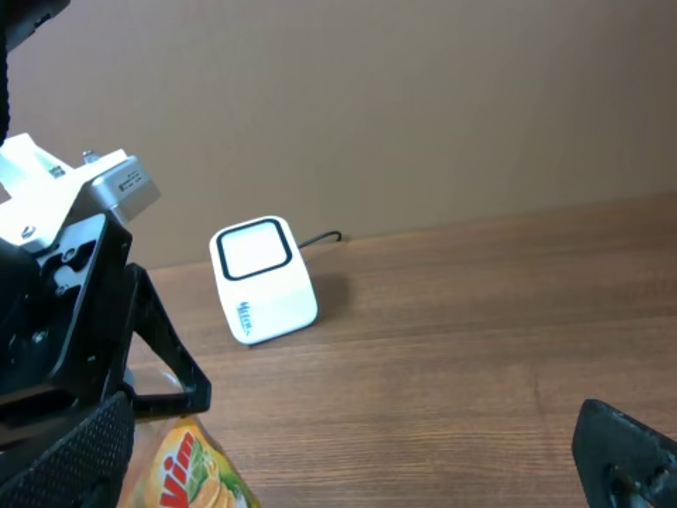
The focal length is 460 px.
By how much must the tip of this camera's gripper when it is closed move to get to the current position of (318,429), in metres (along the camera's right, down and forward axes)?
(-0.018, 0.098, 0.250)

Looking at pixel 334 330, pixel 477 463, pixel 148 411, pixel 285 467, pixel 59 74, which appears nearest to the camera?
pixel 148 411

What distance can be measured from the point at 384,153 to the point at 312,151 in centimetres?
9.4

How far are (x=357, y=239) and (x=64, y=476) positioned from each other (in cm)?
57.9

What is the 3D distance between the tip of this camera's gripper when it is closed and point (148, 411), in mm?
120

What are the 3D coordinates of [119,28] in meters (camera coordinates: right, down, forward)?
(-0.263, -0.271, 0.555)

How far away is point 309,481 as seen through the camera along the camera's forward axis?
30.6 centimetres

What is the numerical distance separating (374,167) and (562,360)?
0.339 m

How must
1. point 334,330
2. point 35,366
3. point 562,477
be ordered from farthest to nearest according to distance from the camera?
point 334,330 → point 562,477 → point 35,366

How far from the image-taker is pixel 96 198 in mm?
200

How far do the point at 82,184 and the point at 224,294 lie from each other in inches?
10.49

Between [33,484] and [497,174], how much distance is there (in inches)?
23.15

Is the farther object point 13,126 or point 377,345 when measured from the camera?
point 13,126

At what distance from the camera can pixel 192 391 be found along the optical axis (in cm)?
21.8

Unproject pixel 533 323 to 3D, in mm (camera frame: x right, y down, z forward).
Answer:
(174, 62, 400)

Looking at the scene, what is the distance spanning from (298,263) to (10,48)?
1.144 feet

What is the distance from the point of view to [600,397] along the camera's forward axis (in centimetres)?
31.4

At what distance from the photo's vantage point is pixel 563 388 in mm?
327

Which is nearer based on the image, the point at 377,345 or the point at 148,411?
the point at 148,411

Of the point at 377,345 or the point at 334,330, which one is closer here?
the point at 377,345

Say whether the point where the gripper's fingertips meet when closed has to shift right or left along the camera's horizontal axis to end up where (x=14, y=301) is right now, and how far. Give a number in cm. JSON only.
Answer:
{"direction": "left", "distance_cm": 10.6}

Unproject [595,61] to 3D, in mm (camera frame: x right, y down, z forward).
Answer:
(294, -220, 507)

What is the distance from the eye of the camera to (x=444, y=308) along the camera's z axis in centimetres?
45.2

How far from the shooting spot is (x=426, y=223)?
626mm

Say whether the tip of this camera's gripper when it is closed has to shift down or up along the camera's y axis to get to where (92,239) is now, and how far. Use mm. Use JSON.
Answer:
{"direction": "up", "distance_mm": 40}

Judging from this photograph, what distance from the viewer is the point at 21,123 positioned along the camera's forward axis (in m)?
0.628

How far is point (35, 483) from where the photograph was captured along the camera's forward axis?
68 mm
